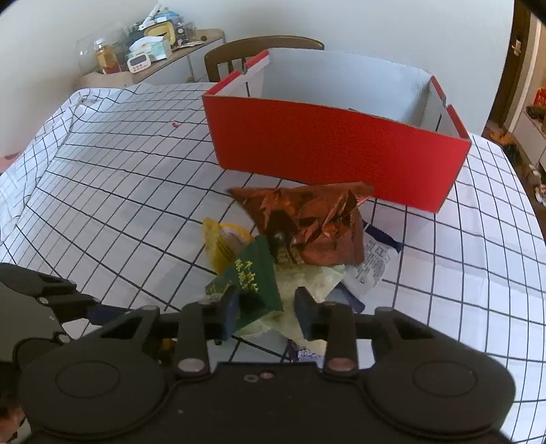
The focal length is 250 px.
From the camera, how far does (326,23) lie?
0.771 m

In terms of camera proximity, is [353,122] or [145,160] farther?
[145,160]

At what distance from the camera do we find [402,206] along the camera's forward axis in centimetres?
26.8

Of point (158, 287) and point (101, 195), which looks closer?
point (158, 287)

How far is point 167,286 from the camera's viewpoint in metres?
0.233

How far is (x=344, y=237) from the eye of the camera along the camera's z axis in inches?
6.98

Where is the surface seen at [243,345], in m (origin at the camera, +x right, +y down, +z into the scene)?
(-0.021, 0.093, 0.196)

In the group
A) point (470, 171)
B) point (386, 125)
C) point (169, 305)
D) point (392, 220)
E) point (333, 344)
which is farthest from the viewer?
point (470, 171)

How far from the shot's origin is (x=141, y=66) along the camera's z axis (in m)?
0.651

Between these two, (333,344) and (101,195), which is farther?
(101,195)

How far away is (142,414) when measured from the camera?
1.44 inches

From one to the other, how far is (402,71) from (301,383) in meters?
0.434

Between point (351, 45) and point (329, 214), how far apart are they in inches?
41.77

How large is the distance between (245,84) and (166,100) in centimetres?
30.6

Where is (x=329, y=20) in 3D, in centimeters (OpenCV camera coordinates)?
(25.3, -87.7, 75.4)

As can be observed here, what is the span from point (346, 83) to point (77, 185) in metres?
0.498

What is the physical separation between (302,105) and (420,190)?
154mm

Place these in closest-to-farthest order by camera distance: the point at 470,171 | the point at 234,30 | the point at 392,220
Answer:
the point at 392,220 → the point at 470,171 → the point at 234,30

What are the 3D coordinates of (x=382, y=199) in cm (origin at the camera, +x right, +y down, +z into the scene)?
(13.3, -3.9, 27.4)

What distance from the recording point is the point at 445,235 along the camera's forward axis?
0.239 metres

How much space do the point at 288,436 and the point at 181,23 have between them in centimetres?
131.7

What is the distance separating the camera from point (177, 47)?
818 mm

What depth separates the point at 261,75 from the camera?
0.353 meters
